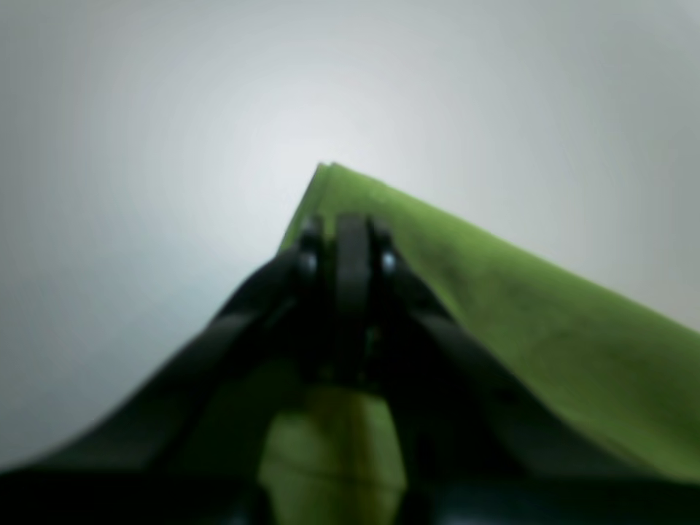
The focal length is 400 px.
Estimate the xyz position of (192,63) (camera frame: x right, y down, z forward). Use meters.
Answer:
(-0.064, -0.080, 0.158)

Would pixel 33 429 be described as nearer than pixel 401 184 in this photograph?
Yes

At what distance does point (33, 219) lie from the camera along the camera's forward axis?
13.2 centimetres

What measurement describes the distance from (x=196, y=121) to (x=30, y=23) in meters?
0.08

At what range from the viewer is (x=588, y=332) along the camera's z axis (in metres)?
0.16

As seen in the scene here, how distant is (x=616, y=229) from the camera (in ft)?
0.57

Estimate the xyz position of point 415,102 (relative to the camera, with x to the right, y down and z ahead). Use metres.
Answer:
(0.028, -0.068, 0.171)

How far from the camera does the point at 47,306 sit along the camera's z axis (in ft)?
0.41

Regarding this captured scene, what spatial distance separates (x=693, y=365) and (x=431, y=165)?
0.14 metres

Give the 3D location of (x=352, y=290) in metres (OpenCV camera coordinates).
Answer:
(0.000, 0.007, 0.098)

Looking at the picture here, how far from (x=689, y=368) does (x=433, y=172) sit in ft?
0.43

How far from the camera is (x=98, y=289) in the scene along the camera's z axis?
13.0 centimetres

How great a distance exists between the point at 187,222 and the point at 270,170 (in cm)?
3.7

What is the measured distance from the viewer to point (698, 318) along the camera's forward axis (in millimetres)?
169

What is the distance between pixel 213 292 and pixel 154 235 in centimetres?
2.9

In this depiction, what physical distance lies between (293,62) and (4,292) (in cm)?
13.6

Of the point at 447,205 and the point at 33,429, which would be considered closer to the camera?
the point at 33,429

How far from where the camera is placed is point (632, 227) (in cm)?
17.4

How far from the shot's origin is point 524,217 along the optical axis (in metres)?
0.17

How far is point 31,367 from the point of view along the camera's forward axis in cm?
12.1
